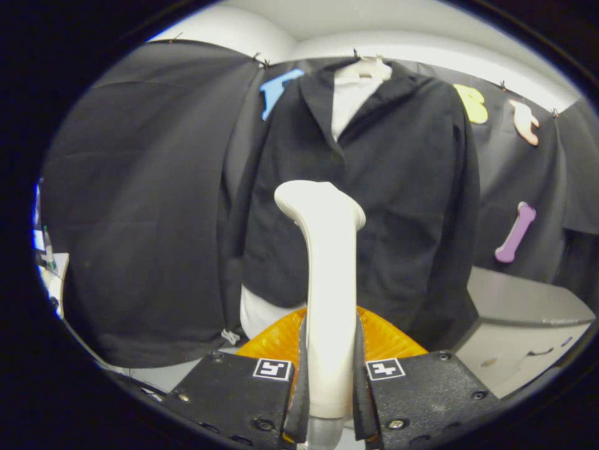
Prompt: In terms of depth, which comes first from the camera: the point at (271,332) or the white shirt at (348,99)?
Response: The point at (271,332)

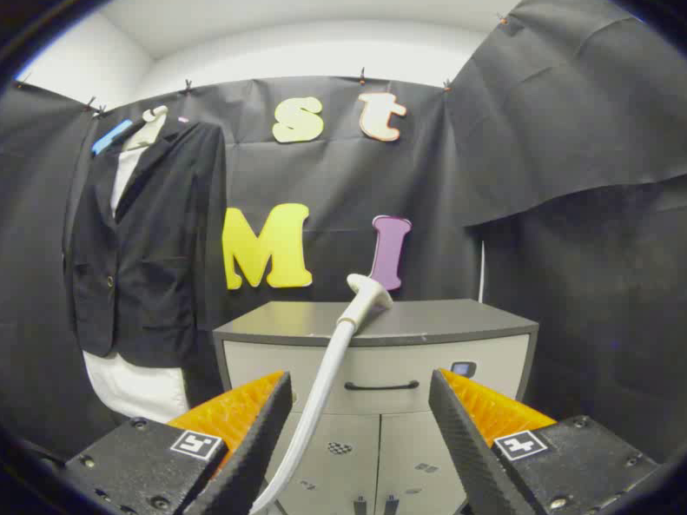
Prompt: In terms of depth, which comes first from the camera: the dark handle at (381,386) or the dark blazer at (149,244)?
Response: The dark handle

